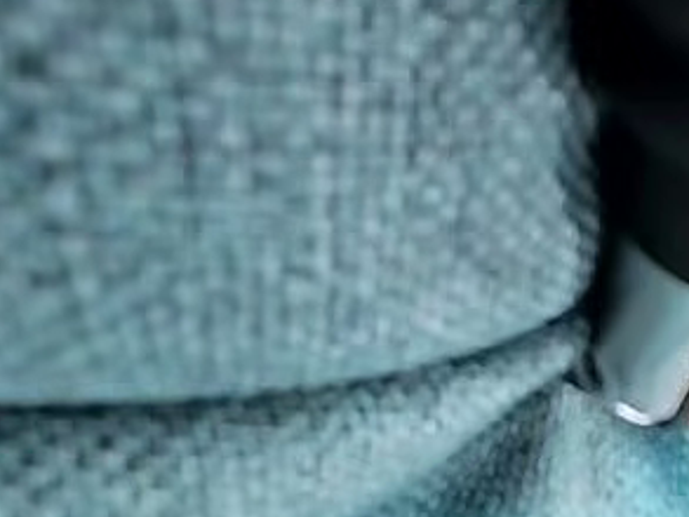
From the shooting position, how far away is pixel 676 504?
0.10m

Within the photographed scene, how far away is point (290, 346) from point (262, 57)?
0.084ft

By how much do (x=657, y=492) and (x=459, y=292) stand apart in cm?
4.9

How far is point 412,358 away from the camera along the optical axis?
7.1 centimetres

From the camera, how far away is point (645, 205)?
0.228 ft

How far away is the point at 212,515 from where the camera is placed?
2.66 inches

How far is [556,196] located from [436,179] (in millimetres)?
15

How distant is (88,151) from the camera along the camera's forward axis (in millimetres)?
52

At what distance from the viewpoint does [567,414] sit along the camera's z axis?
0.09 meters

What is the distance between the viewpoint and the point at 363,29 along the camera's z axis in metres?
0.06

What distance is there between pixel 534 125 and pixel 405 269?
0.73 inches

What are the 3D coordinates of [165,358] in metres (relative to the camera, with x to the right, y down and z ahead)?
(-0.014, 0.008, 0.062)

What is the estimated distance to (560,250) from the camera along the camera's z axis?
0.07m

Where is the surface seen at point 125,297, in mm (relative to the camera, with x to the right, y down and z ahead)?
(-16, 3, 58)

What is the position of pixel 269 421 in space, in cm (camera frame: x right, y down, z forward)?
(-0.6, 1.5, 6.9)

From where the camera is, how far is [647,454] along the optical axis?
9.5 cm

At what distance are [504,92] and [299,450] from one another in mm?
39
